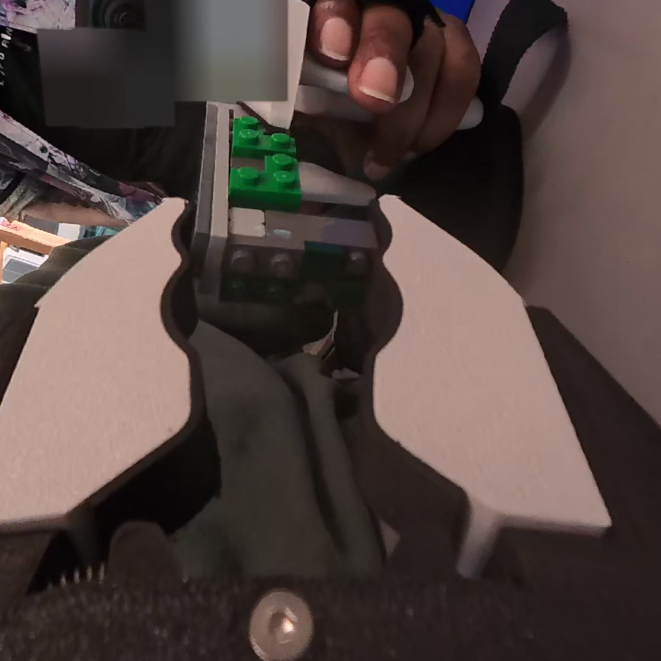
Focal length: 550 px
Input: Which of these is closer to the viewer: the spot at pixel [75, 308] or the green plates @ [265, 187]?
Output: spot at pixel [75, 308]
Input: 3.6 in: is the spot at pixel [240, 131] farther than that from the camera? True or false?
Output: True.
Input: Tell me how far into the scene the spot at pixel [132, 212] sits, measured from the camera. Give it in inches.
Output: 37.8
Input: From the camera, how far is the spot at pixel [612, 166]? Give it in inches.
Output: 7.8
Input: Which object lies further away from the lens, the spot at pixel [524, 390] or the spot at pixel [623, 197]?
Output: spot at pixel [623, 197]
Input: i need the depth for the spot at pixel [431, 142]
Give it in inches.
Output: 9.0
